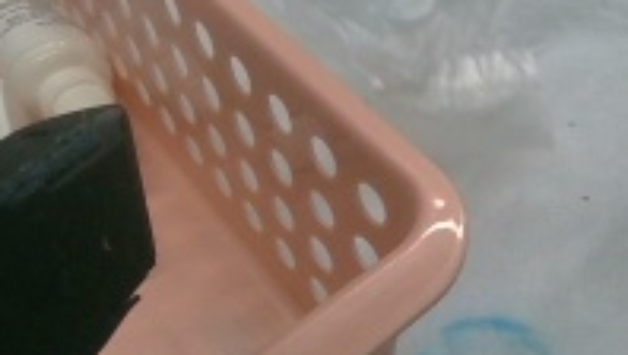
What's the z-distance of pixel (112, 182) from the camera?
A) 6.7 inches
B) 3.3 inches
C) 13.5 inches
D) 1.6 inches
B
For this image, determine the depth of pixel (179, 242).
A) 12.6 inches
B) 8.2 inches
B
Looking at this photo, what's the depth of pixel (505, 45)?
A) 15.4 inches
B) 22.8 inches
C) 33.6 inches
D) 10.4 inches
D
